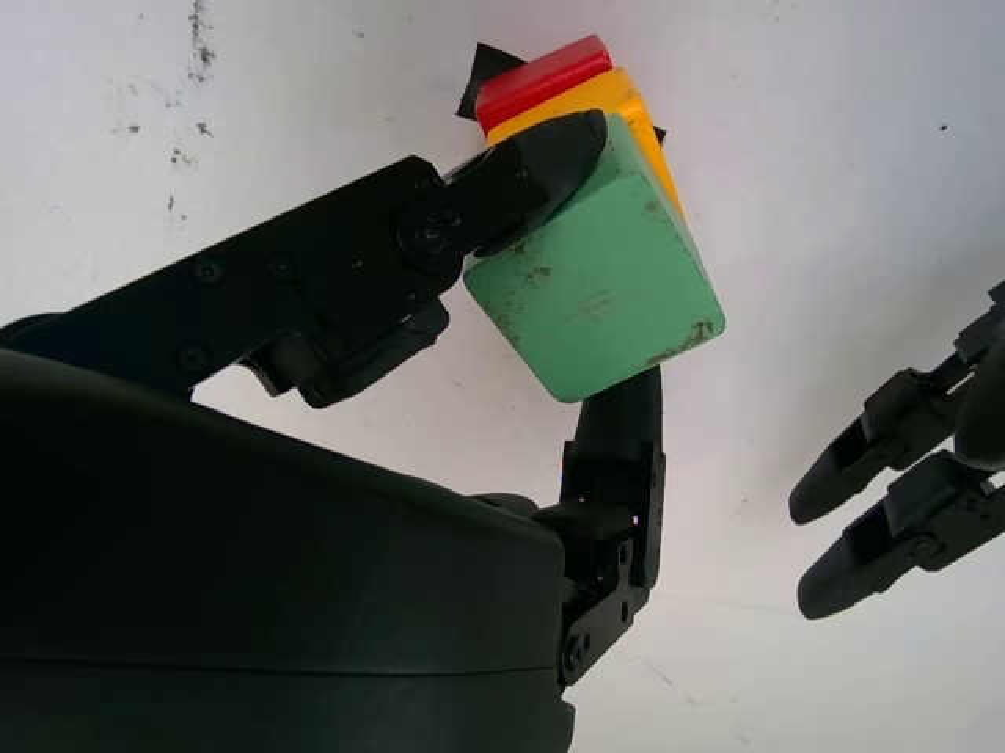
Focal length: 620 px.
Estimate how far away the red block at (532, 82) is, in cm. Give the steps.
Actual size ≈ 4.8 cm
Endpoints: (476, 112), (603, 47)
Size in pixels = √((603 − 476)² + (112 − 47)²) = 143 px
Distance = focal length × actual size ÷ size in pixels = 620 × 4.8 ÷ 143 = 20.8 cm
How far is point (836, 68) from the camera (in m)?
0.247
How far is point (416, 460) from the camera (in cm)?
38.5
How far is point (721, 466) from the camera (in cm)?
38.4
